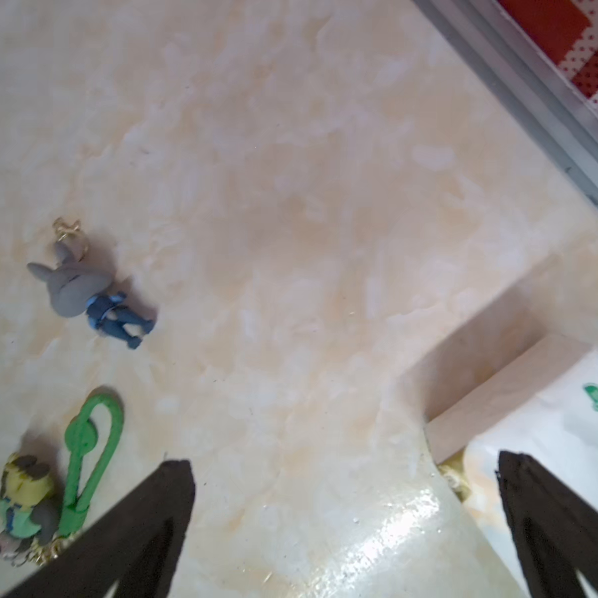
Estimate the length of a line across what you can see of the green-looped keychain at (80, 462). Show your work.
True size ≈ 7.8 cm
Endpoints: (61, 508), (109, 395)
Size in the image = √((109 - 61)² + (508 - 395)²) = 123 px
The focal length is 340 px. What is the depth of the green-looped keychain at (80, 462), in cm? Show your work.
Distance from the camera = focal length · true size / size in the image = 340 · 7.8 / 123 = 21.6 cm
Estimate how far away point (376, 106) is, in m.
0.21
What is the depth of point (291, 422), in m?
0.21
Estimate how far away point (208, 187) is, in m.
0.22
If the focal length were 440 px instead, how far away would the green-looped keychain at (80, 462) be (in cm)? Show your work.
Distance from the camera = focal length · true size / size in the image = 440 · 7.8 / 123 = 27.9 cm
